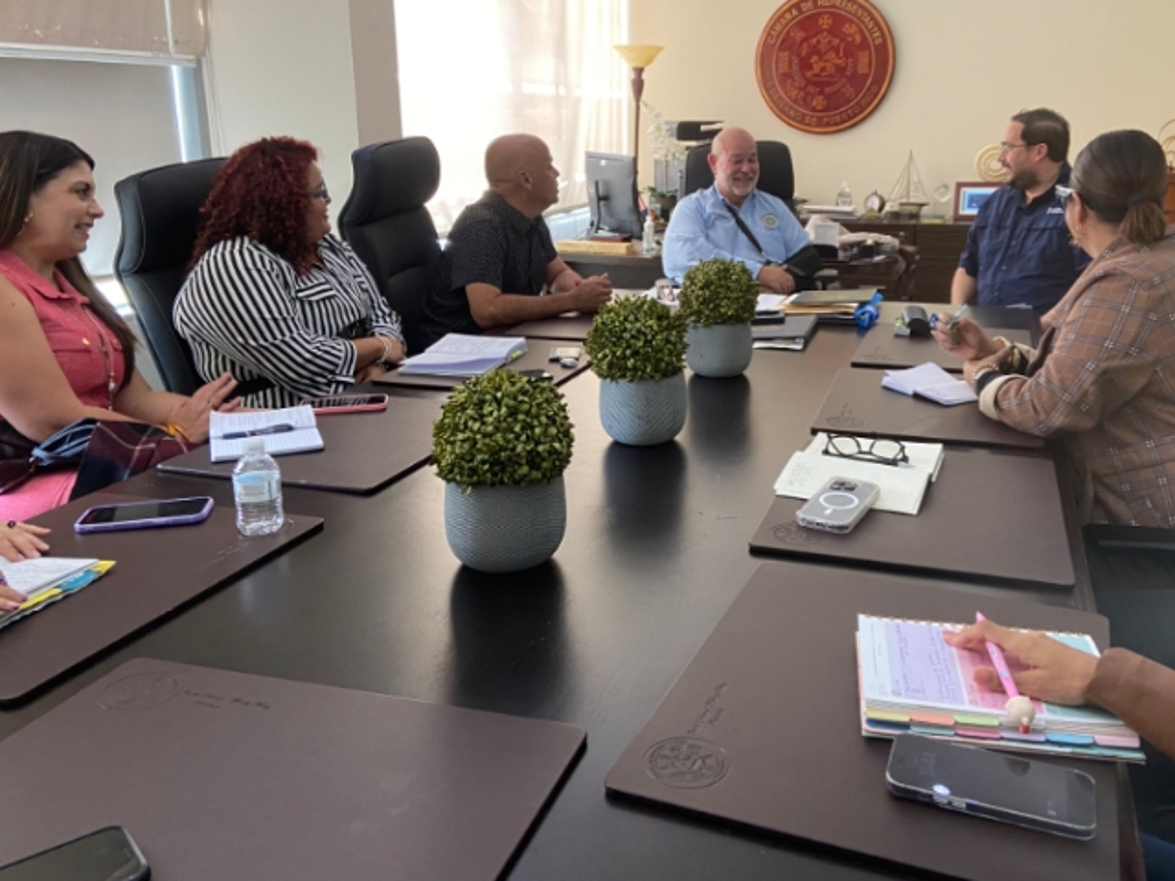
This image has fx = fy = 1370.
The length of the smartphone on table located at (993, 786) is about 15 cm.
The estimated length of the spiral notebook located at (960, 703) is 23 cm.
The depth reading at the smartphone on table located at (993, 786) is 100 cm.
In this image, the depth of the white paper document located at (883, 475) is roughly 154 cm.
